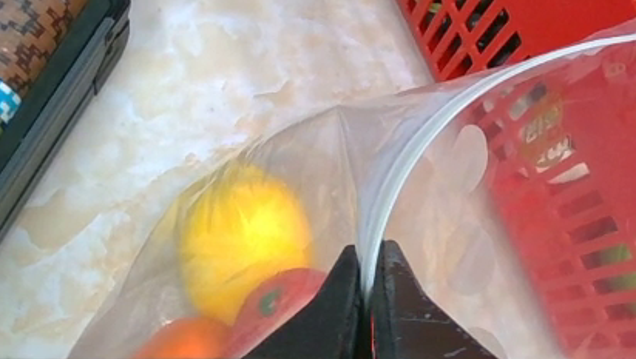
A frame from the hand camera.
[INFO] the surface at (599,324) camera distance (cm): 34
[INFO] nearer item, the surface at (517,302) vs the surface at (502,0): surface at (502,0)
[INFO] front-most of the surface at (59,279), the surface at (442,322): surface at (442,322)
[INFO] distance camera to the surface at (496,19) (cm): 35
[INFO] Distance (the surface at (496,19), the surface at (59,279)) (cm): 26
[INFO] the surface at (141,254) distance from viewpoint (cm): 36
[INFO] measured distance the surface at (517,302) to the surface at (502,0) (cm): 18
